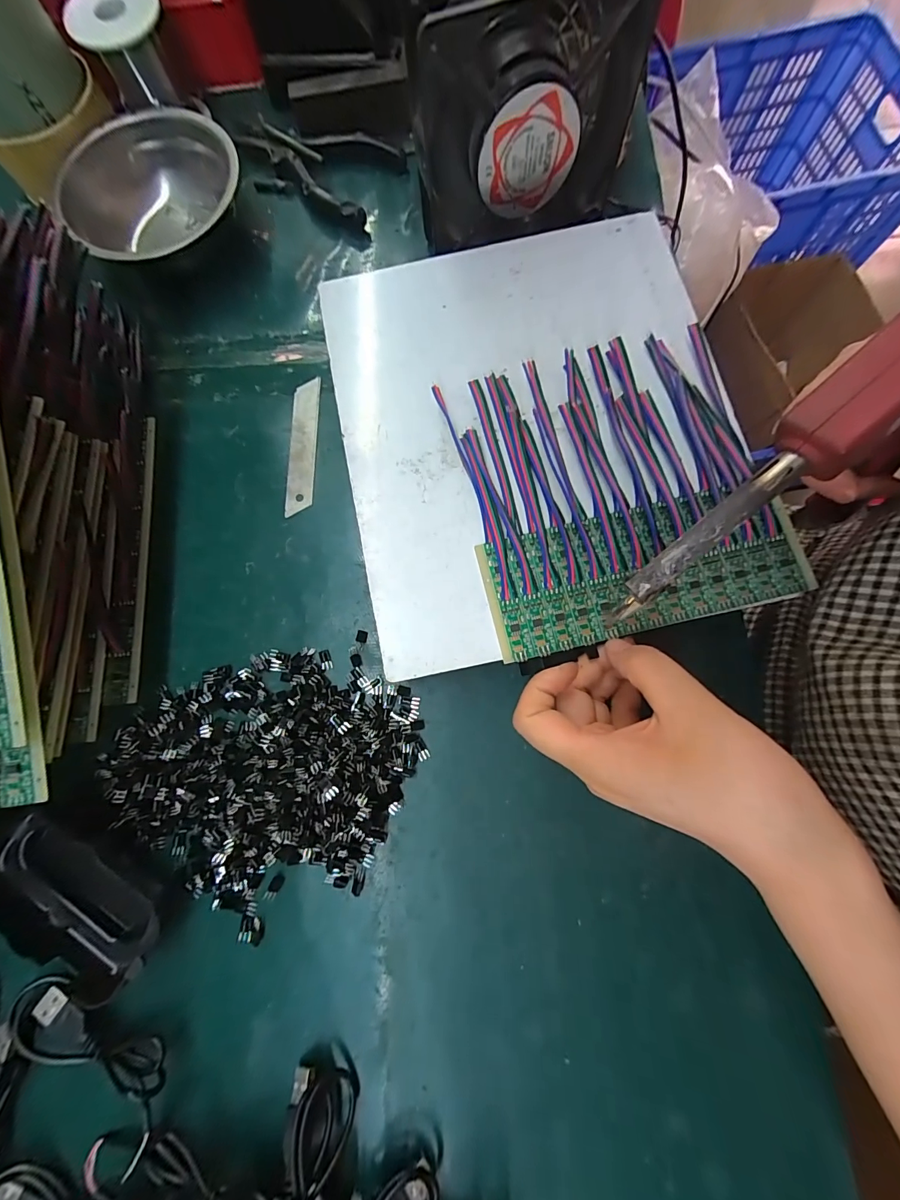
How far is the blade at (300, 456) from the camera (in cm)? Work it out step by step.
Edge pixels: (307, 381), (297, 513)
Physical size ≈ 9.0 cm
Apparent size = √((307 - 297)² + (513 - 381)²) = 132 px
Focal length ≈ 410 px
Distance = focal length · physical size / apparent size = 410 · 9.0 / 132 = 28.0 cm
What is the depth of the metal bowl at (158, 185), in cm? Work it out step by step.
Edge pixels: (56, 184), (239, 184)
Physical size ≈ 13.4 cm
Apparent size = 239 - 56 = 183 px
Distance = focal length · physical size / apparent size = 410 · 13.4 / 183 = 30.0 cm
